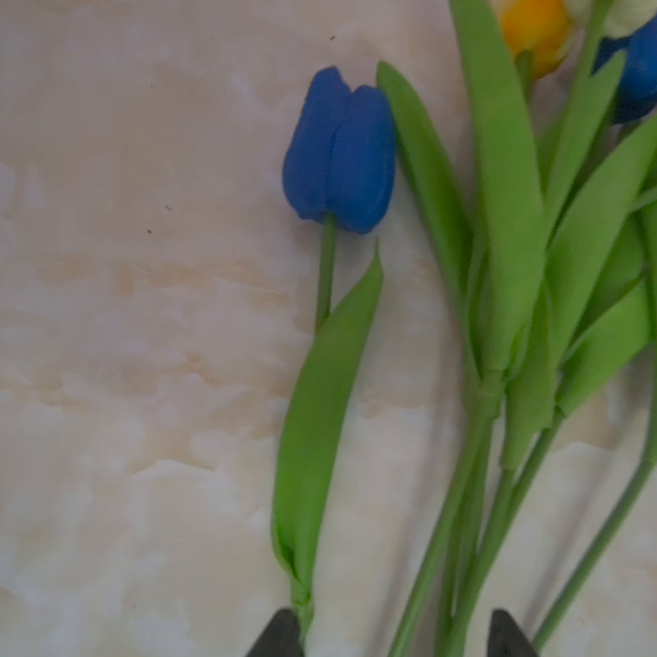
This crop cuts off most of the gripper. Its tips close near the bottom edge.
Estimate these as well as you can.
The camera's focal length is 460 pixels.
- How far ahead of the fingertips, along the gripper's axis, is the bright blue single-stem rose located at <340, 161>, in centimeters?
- About 9 centimeters along the axis.
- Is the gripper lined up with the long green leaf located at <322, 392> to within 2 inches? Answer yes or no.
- yes
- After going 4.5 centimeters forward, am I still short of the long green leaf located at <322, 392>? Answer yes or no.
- yes
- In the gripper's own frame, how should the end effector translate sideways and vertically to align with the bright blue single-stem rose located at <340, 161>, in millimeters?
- The gripper should go 13 millimeters left and 80 millimeters up.
